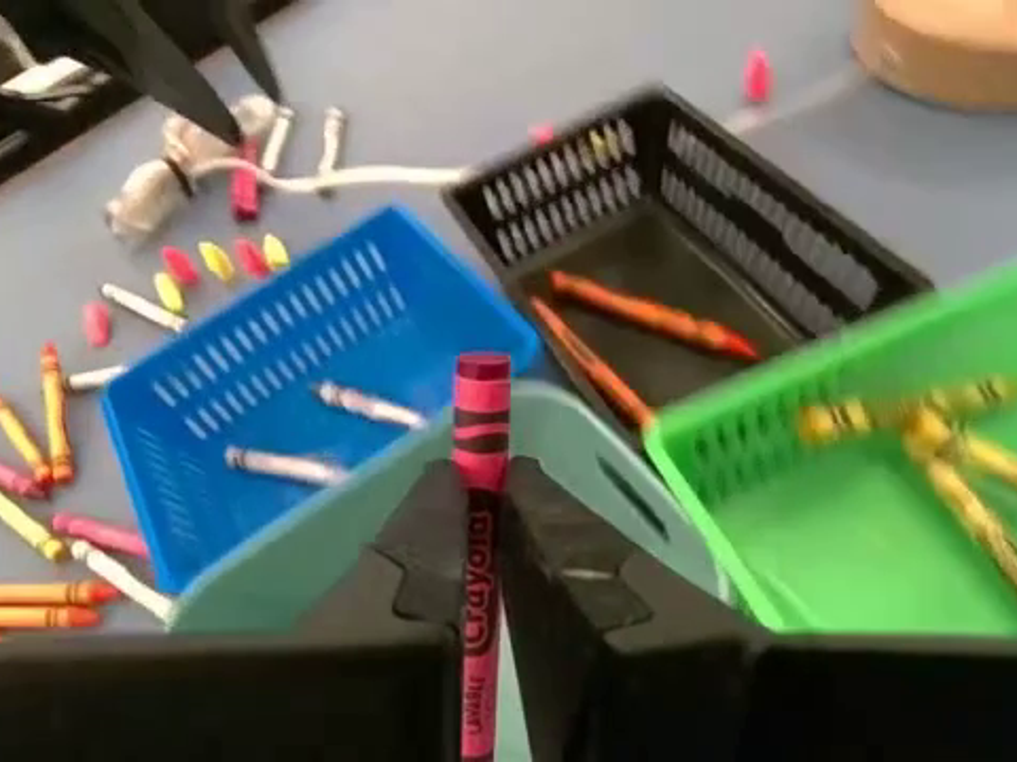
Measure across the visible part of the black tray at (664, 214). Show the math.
True size: about 11.1 cm
Opposite edges: (619, 105), (730, 326)
Size in pixels = sqrt((730 - 619)^2 + (326 - 105)^2) = 247 px
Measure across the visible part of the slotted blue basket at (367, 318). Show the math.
True size: about 15.1 cm
Opposite edges: (132, 496), (477, 277)
Size in pixels = sqrt((477 - 132)^2 + (496 - 277)^2) = 409 px
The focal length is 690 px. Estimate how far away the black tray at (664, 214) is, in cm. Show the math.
Distance = focal length * true size / size in pixels = 690 * 11.1 / 247 = 31.0 cm
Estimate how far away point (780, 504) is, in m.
0.236
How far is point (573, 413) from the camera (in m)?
0.219
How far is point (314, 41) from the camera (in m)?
0.544
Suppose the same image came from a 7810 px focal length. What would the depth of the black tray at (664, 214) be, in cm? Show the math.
Distance = focal length * true size / size in pixels = 7810 * 11.1 / 247 = 351.0 cm
